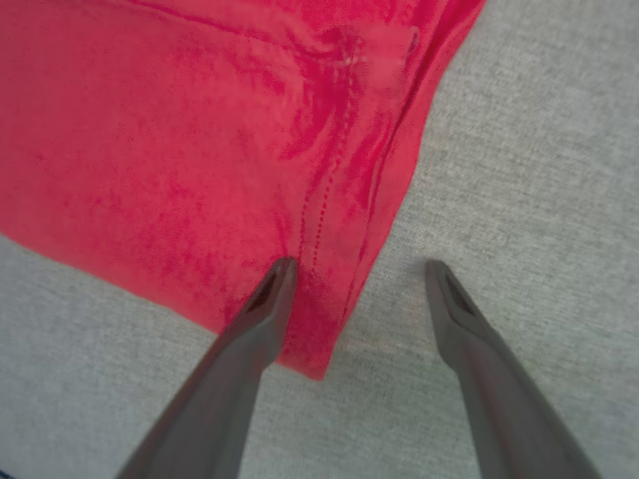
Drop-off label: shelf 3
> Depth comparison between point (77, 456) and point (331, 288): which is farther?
My answer is point (77, 456).
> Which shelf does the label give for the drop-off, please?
Shelf 3.
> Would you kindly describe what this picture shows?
A red piece of cloth with stitched seams lies on a gray surface, with two dark gripper fingers reaching in from the bottom edge.
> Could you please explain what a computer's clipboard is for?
It temporarily holds copied or cut content so that it can be pasted elsewhere.
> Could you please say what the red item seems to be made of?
It seems to be made of soft fabric.
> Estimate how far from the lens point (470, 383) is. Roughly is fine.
69 millimetres or so.
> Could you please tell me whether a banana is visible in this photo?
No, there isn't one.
